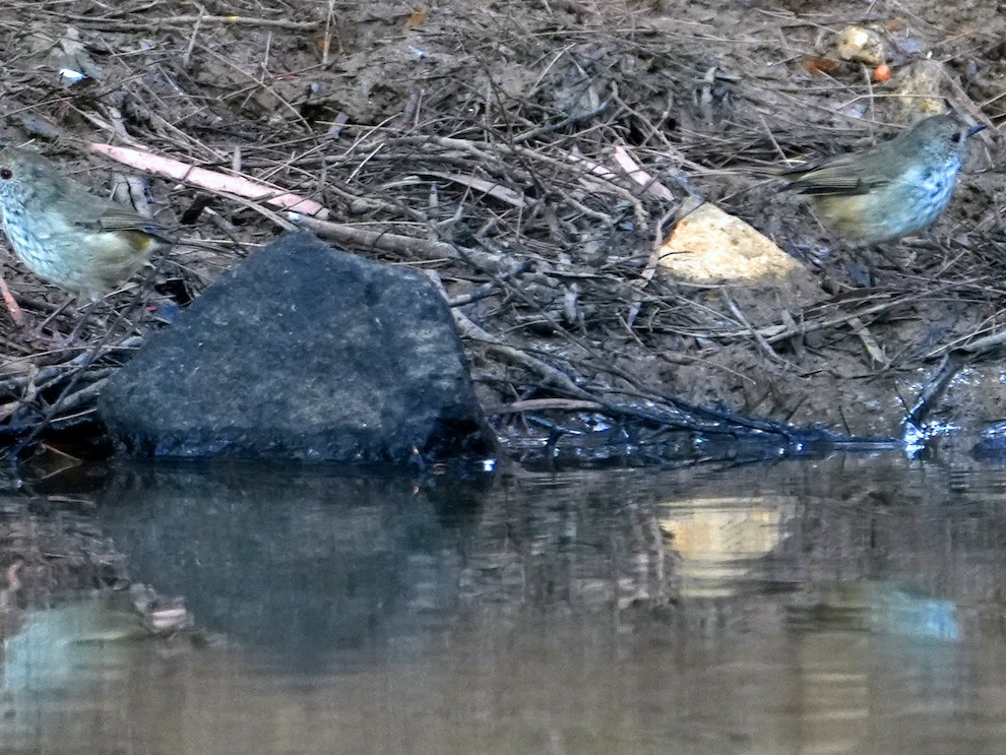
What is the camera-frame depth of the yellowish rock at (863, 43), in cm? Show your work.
Edges: (835, 47), (885, 47)
Physical size across the view ~ 29.3 cm
Size in pixels = 885 - 835 = 50 px
Focal length ~ 1800 px
Depth = focal length * physical size / size in pixels = 1800 * 29.3 / 50 = 1054.8 cm
